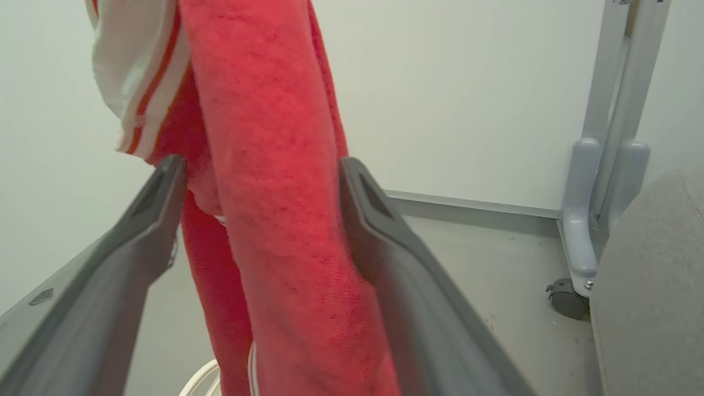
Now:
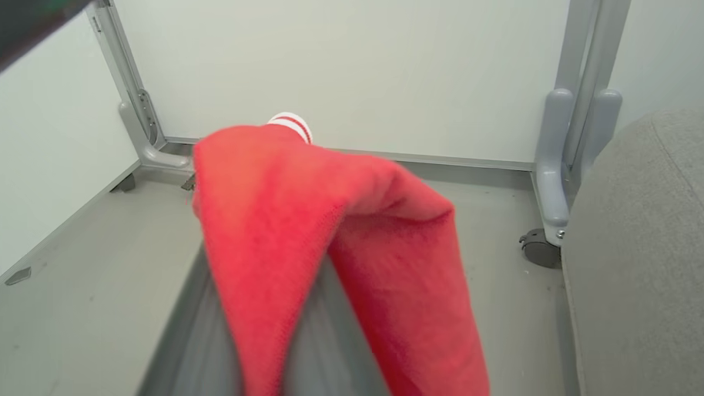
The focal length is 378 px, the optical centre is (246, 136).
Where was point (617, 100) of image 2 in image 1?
[645, 152]
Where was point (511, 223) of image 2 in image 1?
[537, 271]
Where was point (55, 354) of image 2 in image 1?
hidden
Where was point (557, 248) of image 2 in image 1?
[585, 299]
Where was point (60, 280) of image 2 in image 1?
hidden
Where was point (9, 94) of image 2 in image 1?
[48, 119]
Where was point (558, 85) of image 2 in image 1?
[585, 134]
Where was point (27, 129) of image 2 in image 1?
[61, 153]
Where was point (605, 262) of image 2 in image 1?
[635, 316]
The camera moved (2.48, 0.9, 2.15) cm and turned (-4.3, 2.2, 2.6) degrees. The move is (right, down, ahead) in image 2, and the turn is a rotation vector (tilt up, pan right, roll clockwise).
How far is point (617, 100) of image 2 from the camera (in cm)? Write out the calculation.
Match in image 1: (645, 152)
Lens distortion: too large to triangulate
Depth by eye ≈ 59.8 cm
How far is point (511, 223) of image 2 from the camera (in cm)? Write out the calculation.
Match in image 1: (537, 271)
Lens distortion: too large to triangulate
Depth by eye ≈ 69.8 cm
